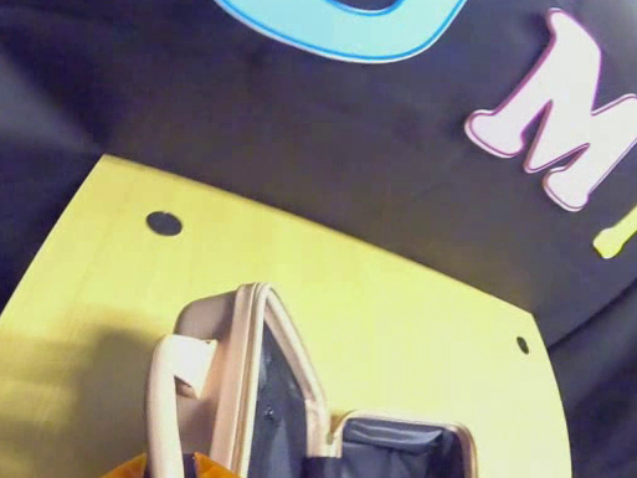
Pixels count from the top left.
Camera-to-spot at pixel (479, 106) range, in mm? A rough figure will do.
It's roughly 507 mm from the lens.
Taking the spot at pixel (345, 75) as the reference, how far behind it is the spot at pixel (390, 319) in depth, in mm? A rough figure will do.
202 mm behind.
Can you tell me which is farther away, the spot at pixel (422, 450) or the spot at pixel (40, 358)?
The spot at pixel (422, 450), I'd say.
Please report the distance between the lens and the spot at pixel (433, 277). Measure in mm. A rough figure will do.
That's 871 mm.
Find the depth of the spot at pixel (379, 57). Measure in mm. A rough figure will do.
Estimated at 433 mm.
